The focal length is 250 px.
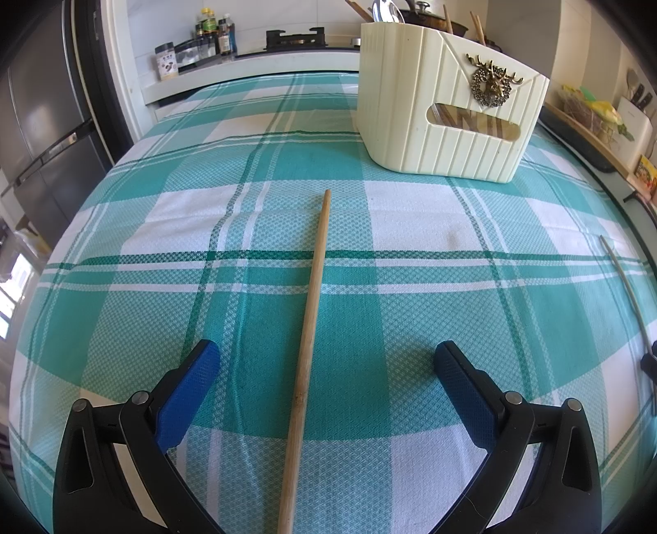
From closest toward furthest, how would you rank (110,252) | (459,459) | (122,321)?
1. (459,459)
2. (122,321)
3. (110,252)

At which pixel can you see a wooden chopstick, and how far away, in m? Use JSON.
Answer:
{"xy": [308, 327], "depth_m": 0.117}

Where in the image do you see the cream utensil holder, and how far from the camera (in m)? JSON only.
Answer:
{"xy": [443, 111], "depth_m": 0.147}

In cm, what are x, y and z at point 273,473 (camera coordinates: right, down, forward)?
(-2.2, 8.3, 7.8)

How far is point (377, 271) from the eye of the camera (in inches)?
5.40

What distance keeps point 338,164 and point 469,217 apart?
0.115 meters

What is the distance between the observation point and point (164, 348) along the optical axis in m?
0.108

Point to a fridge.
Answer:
(41,123)

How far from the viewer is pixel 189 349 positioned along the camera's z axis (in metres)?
0.109

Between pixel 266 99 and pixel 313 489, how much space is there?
0.459 meters

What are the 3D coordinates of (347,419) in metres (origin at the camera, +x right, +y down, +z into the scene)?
(0.009, 0.062, 0.093)

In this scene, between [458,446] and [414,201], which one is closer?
[458,446]

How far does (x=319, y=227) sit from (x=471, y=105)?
0.151m

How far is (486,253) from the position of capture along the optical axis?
0.145m

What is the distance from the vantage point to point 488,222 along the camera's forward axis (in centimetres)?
16.3

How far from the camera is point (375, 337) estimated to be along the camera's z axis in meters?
0.115

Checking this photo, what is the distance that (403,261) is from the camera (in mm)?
141

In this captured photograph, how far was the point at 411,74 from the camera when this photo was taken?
0.125 meters

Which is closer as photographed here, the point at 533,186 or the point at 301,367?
the point at 301,367

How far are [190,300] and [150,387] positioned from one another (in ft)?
0.175
